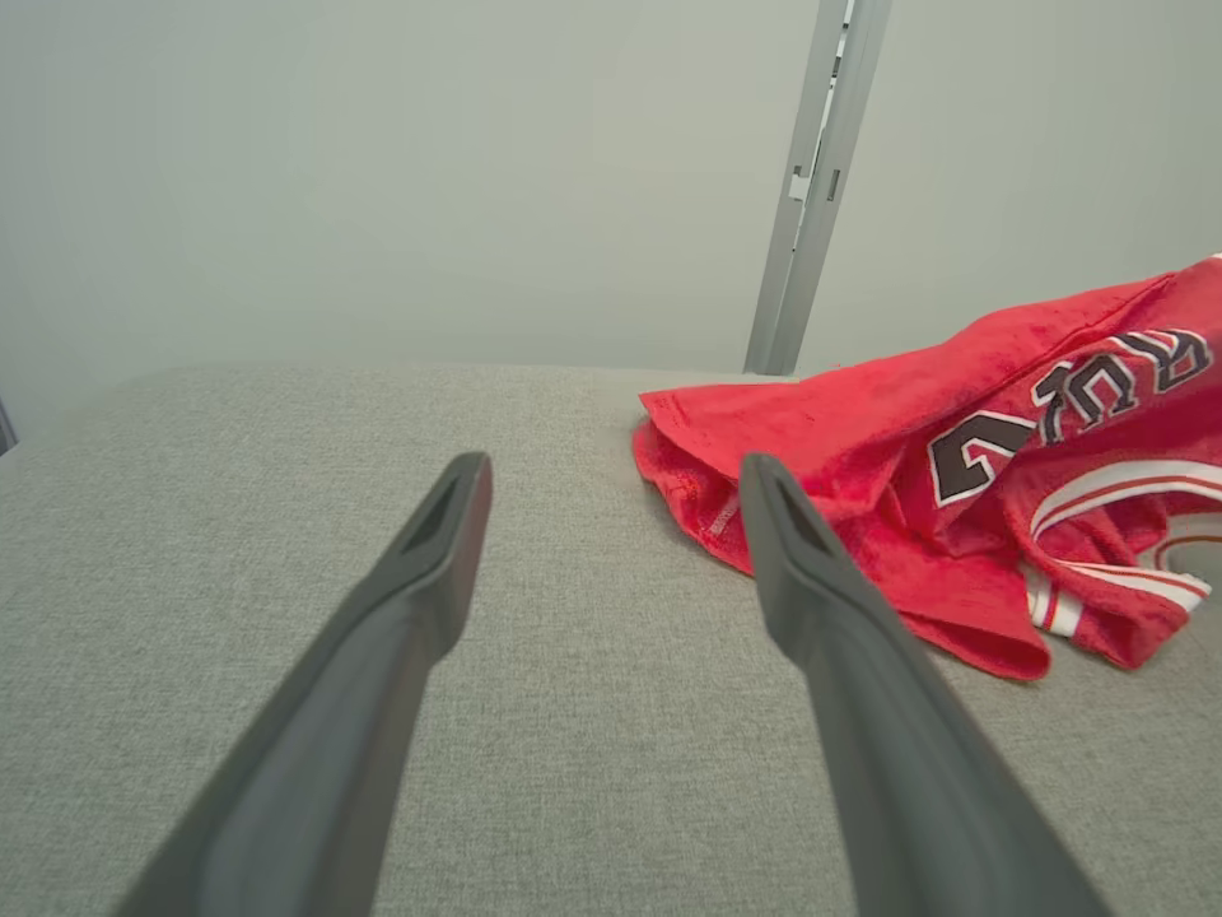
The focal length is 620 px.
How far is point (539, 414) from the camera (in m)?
0.41
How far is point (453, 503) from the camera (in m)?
0.09
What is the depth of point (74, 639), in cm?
23.5
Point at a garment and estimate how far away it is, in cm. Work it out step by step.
Location: (1164, 412)
Endpoints: (1015, 308), (1128, 667)
Apparent span = sqrt((1128 - 1015)^2 + (667 - 308)^2) = 376 px
Real span ≈ 16.8 cm
Distance from the camera = focal length * real span / apparent span = 620 * 16.8 / 376 = 27.7 cm
